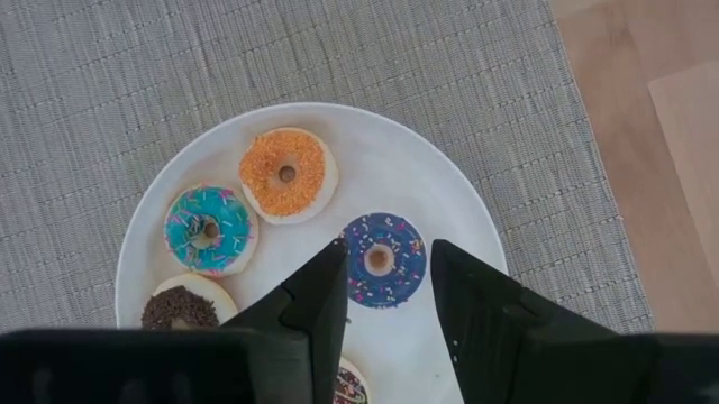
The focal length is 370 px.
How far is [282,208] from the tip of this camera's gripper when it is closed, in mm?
83

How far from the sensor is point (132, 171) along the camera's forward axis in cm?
20.3

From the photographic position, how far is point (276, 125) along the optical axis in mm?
179

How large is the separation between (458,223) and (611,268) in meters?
0.09

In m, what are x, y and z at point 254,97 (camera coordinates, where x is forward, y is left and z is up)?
(0.200, 0.057, 0.058)

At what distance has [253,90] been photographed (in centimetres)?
20.0

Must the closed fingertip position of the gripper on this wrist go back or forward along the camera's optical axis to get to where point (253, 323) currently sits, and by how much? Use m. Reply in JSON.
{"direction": "back", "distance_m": 0.049}

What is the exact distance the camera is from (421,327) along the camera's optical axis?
181 mm

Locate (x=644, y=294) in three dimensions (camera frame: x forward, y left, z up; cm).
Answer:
(19.3, -15.2, -4.9)

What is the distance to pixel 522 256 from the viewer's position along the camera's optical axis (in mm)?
195

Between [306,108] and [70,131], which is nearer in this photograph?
[306,108]

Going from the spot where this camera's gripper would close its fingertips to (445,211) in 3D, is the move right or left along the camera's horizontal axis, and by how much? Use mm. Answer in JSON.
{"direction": "right", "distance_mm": 32}

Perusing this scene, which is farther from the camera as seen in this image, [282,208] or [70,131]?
[70,131]

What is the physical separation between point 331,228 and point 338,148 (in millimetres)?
41

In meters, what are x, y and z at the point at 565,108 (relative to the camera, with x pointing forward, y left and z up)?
(0.194, -0.110, 0.050)

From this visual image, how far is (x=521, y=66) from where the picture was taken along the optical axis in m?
0.19

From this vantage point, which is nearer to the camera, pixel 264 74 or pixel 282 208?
pixel 282 208

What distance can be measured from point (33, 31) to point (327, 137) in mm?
182

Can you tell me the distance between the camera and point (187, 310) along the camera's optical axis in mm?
176

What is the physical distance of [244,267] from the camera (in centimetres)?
19.1

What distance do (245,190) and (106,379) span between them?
153 mm

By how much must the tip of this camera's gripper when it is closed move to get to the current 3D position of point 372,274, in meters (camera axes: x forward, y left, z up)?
(0.064, 0.004, -0.016)

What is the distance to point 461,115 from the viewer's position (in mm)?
196

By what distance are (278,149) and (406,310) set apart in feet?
0.34

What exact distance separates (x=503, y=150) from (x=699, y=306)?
0.433 feet
